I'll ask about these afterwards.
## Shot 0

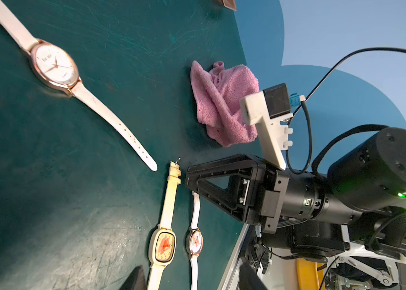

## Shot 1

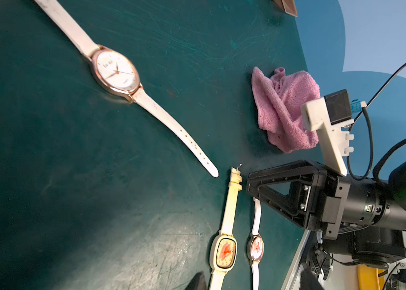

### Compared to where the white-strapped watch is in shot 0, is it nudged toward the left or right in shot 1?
right

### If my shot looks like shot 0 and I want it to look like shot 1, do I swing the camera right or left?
left

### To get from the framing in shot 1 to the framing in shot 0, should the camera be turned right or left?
right

